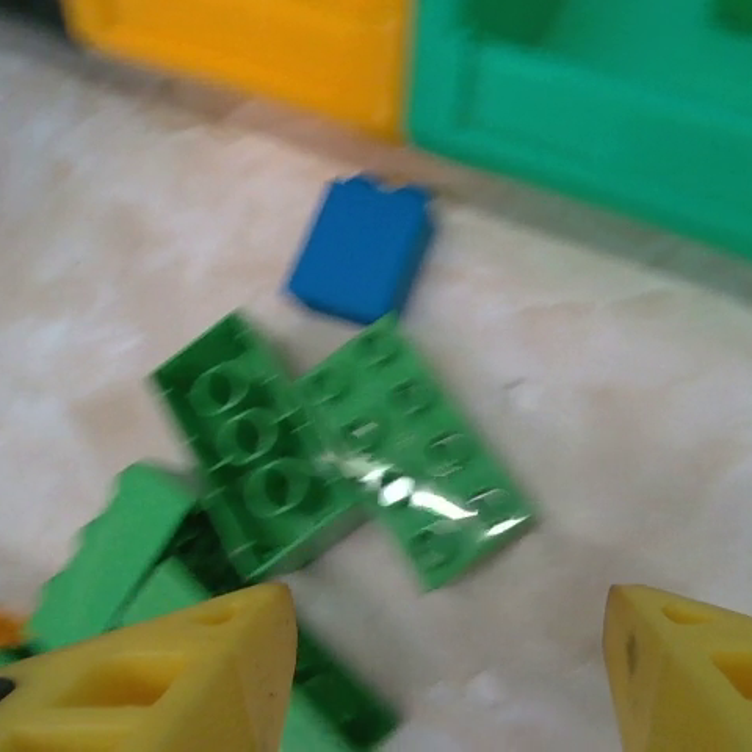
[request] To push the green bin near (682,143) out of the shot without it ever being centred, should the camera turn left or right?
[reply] left
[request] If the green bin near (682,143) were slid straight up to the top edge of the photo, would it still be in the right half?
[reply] yes
